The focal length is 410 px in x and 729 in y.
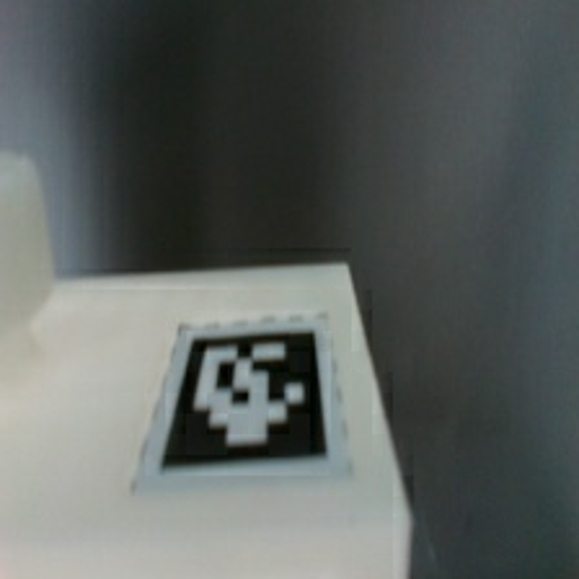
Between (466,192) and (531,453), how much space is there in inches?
2.81

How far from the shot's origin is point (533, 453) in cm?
16.5

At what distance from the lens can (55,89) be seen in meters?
0.120

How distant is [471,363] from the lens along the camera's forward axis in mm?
153

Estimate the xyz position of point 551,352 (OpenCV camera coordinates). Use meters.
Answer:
(0.098, 0.014, 0.155)

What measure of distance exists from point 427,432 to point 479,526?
37 mm

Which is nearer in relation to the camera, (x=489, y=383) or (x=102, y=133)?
(x=102, y=133)

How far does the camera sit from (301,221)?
13.6cm

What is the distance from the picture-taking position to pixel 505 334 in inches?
5.98

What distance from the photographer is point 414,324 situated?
14.8 cm

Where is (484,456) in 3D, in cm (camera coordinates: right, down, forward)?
(7.6, 3.8, 16.3)

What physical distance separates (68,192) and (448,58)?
0.120 meters

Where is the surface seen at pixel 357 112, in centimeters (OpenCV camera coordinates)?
(2.0, -3.1, 13.0)

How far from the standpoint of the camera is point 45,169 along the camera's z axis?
124 millimetres

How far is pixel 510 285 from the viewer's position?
148mm

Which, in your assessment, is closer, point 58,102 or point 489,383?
point 58,102

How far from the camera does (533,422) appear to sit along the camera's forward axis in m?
0.161

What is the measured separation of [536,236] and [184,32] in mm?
124

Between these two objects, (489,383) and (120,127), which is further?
(489,383)

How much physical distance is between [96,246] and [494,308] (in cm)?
13.8

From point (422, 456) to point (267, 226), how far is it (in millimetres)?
81
